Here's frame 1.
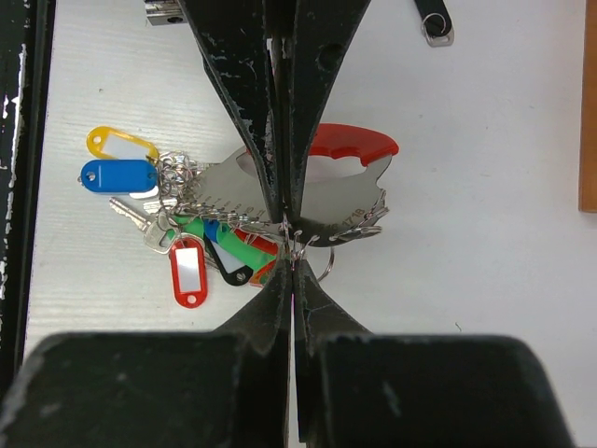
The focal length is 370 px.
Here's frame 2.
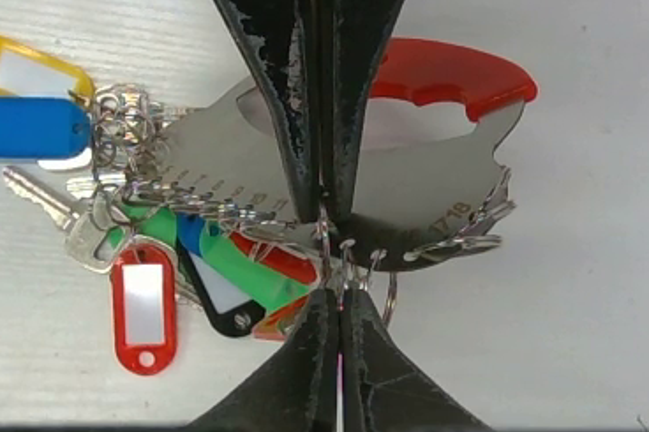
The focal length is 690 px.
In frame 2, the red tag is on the left.
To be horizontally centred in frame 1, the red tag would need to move right.
